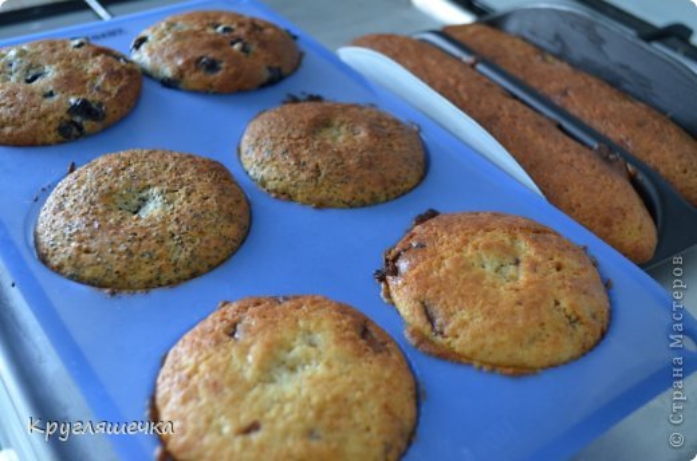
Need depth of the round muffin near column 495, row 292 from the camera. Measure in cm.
35.5

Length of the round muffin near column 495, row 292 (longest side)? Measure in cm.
7.5

